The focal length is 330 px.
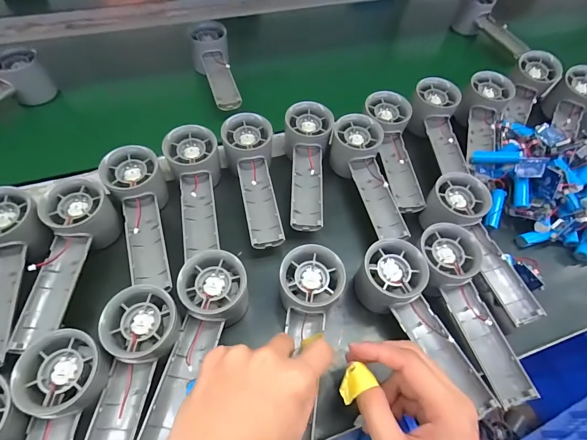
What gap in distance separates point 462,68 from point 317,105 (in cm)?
43.0

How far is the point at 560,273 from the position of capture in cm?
37.2

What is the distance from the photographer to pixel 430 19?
1375 mm

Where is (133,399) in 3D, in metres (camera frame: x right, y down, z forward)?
(-0.125, 0.141, 0.261)

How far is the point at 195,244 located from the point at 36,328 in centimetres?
14.8

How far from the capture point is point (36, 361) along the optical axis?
0.822ft

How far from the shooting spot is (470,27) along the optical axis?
0.591 meters

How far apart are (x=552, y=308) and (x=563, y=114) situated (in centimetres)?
27.2

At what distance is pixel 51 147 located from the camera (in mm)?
497

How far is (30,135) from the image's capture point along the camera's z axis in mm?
481

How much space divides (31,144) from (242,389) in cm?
50.2

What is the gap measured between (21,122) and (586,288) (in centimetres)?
74.1

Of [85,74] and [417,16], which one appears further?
[417,16]

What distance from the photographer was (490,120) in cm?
43.9

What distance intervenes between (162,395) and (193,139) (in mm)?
255

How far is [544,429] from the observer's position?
2.055 ft

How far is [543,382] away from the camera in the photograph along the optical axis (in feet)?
2.684

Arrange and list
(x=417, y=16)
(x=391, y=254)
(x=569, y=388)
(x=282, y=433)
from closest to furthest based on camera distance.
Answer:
1. (x=282, y=433)
2. (x=391, y=254)
3. (x=569, y=388)
4. (x=417, y=16)

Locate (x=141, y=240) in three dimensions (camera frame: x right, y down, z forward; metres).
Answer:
(-0.153, 0.021, 0.333)

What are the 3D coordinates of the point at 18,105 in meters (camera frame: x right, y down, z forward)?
(-0.382, -0.160, 0.461)

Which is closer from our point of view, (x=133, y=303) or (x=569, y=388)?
(x=133, y=303)

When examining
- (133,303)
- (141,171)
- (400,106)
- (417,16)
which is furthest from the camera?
(417,16)

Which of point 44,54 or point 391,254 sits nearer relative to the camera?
point 391,254
